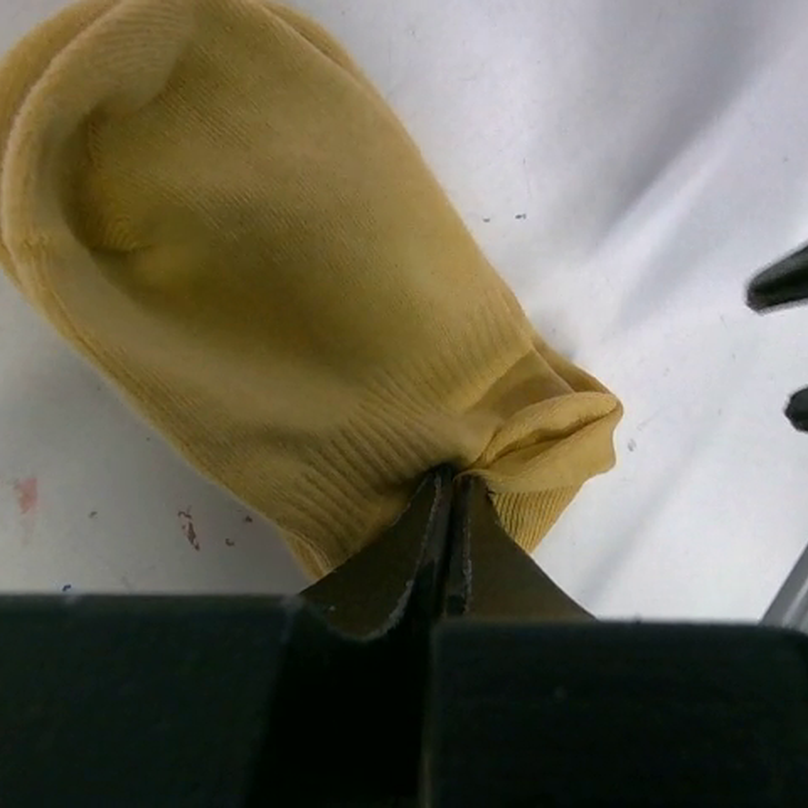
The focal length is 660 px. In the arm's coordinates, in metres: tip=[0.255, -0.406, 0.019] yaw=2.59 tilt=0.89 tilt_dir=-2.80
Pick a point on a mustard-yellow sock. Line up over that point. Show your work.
Mustard-yellow sock: at (194, 186)
Going straight down, the gripper lands at: (438, 476)
Offset right in the picture ~ -0.054 m
Offset up in the picture ~ 0.061 m
Picture right, in the arm's axes = (cos(yaw), sin(yaw)) = (cos(2.59), sin(2.59)) = (-0.852, 0.524)
Picture up, in the arm's axes = (-sin(yaw), cos(yaw)) = (-0.524, -0.852)
Move = offset right * picture right + offset up * picture up = -0.054 * (-0.852, 0.524) + 0.061 * (-0.524, -0.852) = (0.014, -0.080) m
Target = tip + move = (0.255, -0.406) + (0.014, -0.080) = (0.269, -0.486) m
Length of the move = sqrt(0.014**2 + (-0.080)**2) = 0.081 m
Lined up before the move (within 0.02 m)? 0.081 >= 0.02, so no
